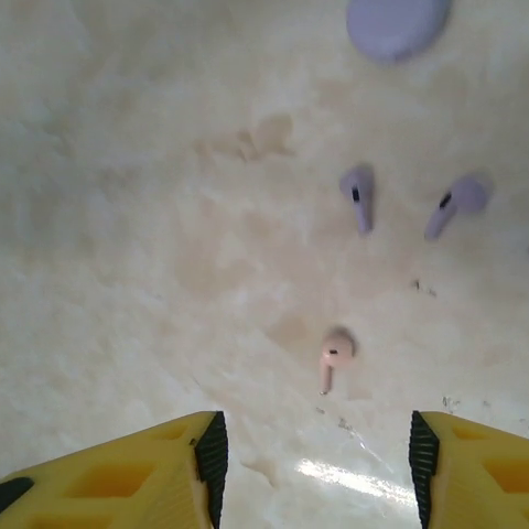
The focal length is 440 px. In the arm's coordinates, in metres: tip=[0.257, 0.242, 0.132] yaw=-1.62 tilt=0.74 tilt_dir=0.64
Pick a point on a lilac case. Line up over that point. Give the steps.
Lilac case: pixel (396, 24)
Spot straight below the gripper: (450, 367)
Offset right in the picture ≈ -0.015 m
Offset up in the picture ≈ 0.159 m
Picture right, in the arm's axes = (cos(yaw), sin(yaw)) = (cos(-1.62), sin(-1.62)) = (-0.049, -0.999)
Picture up, in the arm's axes = (-sin(yaw), cos(yaw)) = (0.999, -0.049)
Move = offset right * picture right + offset up * picture up = -0.015 * (-0.049, -0.999) + 0.159 * (0.999, -0.049) = (0.160, 0.007) m
New position = tip + move = (0.257, 0.242) + (0.160, 0.007) = (0.417, 0.249) m
Length of the move = sqrt(0.160^2 + 0.007^2) = 0.160 m
Lined up before moving (within 0.02 m)? 0.160 >= 0.02, so no
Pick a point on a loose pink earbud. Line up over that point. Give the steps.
Loose pink earbud: pixel (335, 355)
Spot straight below the gripper: (450, 367)
Offset right in the picture ≈ -0.055 m
Offset up in the picture ≈ 0.004 m
Picture right, in the arm's axes = (cos(yaw), sin(yaw)) = (cos(-1.62), sin(-1.62)) = (-0.049, -0.999)
Picture up, in the arm's axes = (-sin(yaw), cos(yaw)) = (0.999, -0.049)
Move = offset right * picture right + offset up * picture up = -0.055 * (-0.049, -0.999) + 0.004 * (0.999, -0.049) = (0.007, 0.055) m
New position = tip + move = (0.257, 0.242) + (0.007, 0.055) = (0.264, 0.297) m
Length of the move = sqrt(0.007^2 + 0.055^2) = 0.055 m
Lined up before moving (within 0.02 m)? 0.055 >= 0.02, so no
